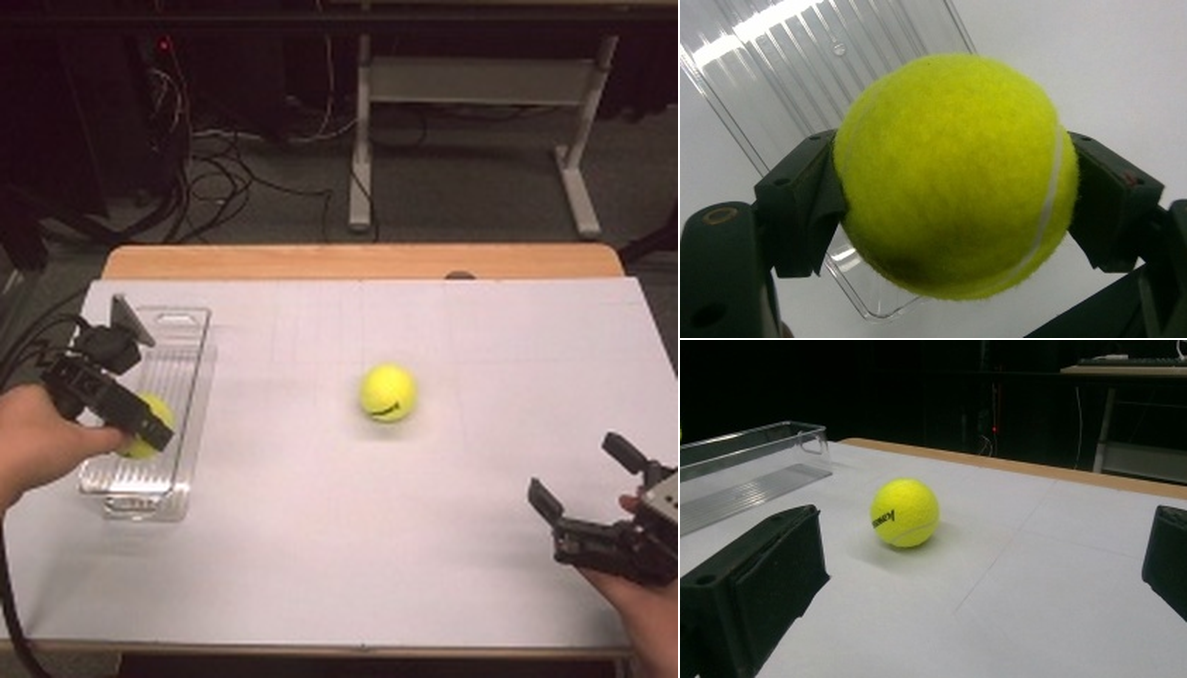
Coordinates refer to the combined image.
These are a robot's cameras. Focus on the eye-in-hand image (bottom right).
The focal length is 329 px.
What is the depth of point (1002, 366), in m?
1.611
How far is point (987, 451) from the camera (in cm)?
202.0
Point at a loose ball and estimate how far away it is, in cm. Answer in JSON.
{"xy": [905, 511], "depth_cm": 28.8}
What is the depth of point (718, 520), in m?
0.383
